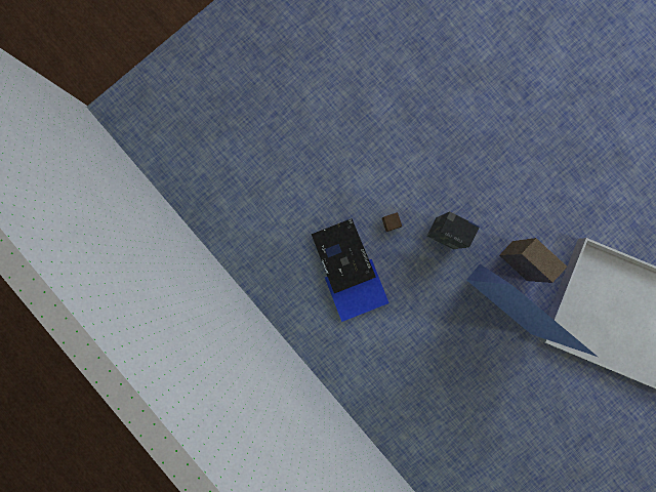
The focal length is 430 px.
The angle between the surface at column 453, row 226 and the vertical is 90°.
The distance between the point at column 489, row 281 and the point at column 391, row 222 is 200 millimetres.
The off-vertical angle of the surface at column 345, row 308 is 90°.
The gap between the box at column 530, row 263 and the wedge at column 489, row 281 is 32 millimetres.
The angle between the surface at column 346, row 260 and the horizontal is 9°.
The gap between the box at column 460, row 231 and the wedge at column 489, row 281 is 56 millimetres.
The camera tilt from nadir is 3°.
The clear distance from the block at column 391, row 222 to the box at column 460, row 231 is 53 millimetres.
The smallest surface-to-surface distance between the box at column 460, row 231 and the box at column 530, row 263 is 82 millimetres.
